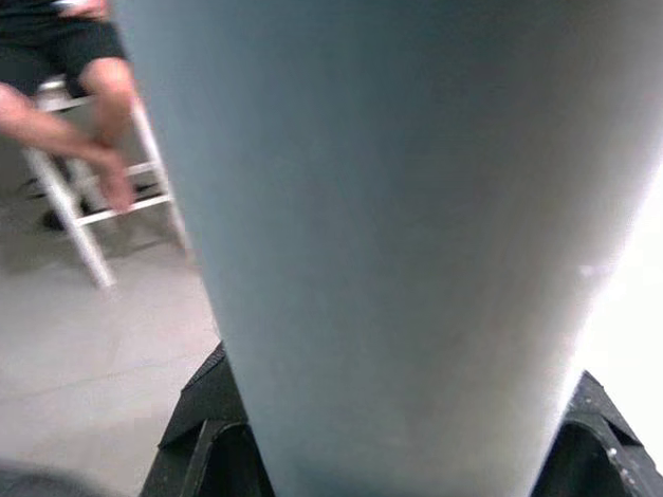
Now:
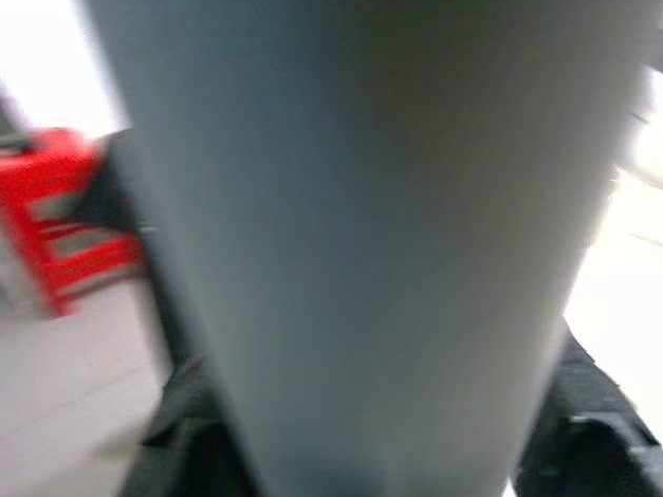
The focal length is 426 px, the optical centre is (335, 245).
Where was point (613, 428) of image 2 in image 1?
on the gripper
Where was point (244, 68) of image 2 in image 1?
out of view
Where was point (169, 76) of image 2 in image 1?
out of view
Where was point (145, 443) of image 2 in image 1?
on the gripper
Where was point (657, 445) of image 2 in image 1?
on the gripper
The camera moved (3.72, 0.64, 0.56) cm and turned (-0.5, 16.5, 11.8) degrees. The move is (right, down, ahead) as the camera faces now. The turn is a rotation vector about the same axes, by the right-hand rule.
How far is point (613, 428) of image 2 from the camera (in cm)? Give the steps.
In image 1: it moves with the camera, so can't triangulate
Depth by eye ≈ 5.6 cm
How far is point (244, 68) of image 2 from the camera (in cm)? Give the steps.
In image 1: out of view, so can't triangulate
Depth by eye ≈ 3.4 cm
